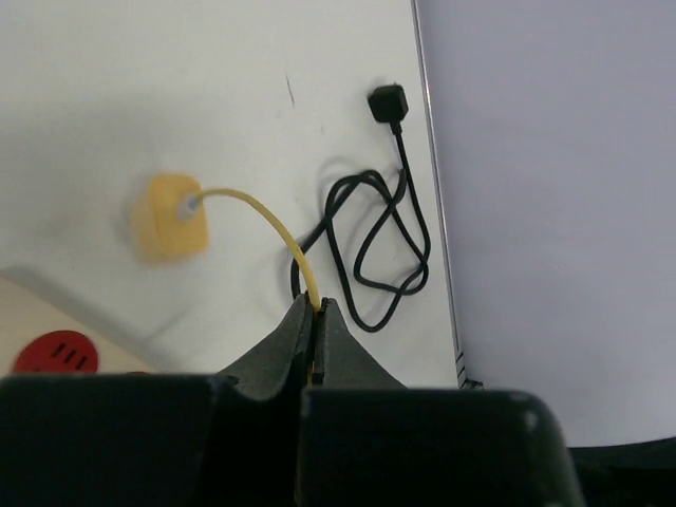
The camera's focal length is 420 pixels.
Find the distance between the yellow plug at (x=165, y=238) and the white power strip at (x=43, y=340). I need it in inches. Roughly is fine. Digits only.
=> 4
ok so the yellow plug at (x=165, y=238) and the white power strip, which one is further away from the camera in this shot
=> yellow plug
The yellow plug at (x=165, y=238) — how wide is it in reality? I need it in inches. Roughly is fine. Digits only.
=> 2
